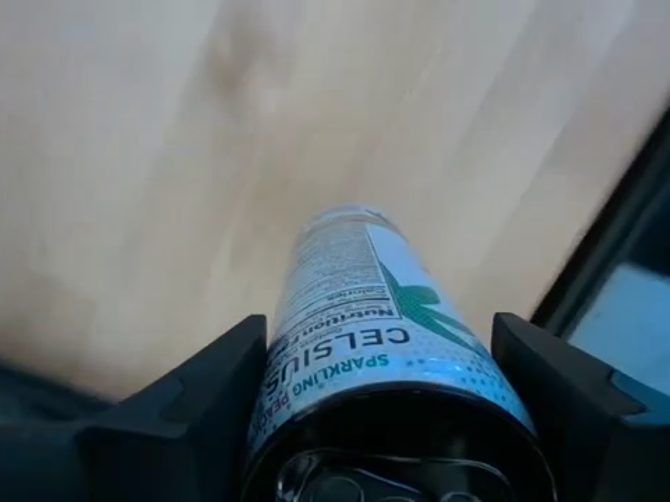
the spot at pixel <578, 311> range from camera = 29.1 cm
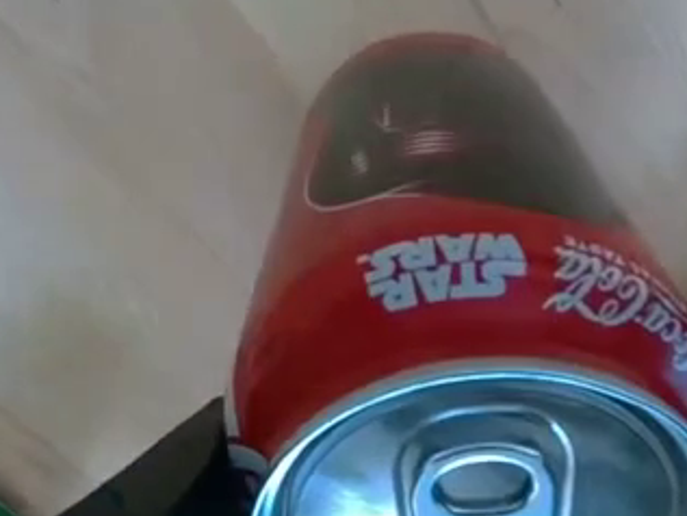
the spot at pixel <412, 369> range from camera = 7.1 cm
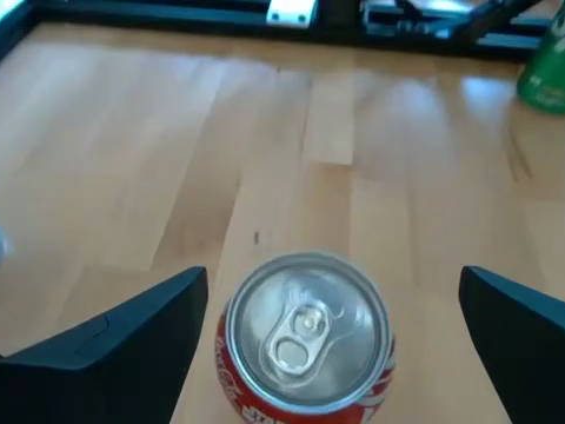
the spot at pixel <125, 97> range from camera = 38.8 cm
